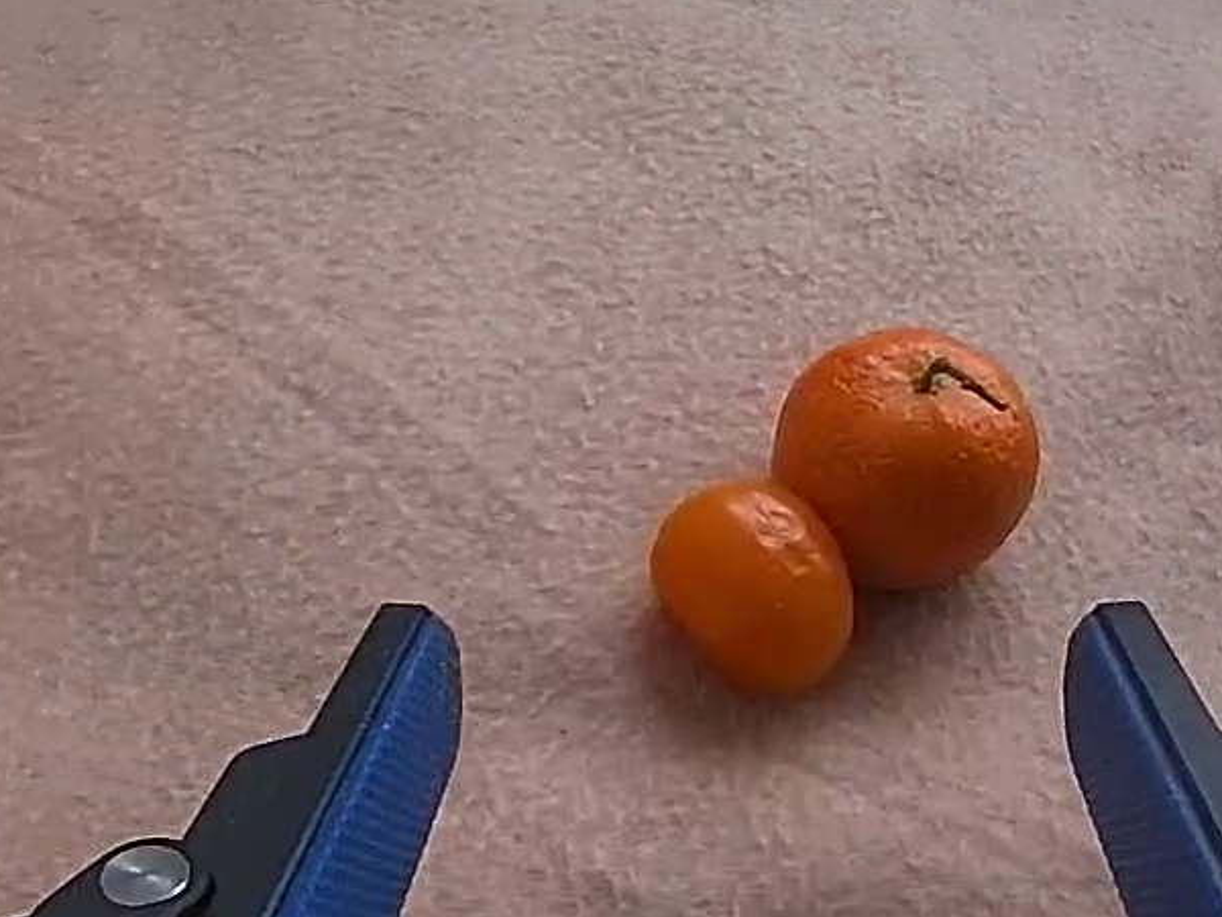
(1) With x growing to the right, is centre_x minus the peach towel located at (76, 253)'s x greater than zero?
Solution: Yes
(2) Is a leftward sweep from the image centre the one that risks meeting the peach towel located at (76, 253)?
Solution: Yes
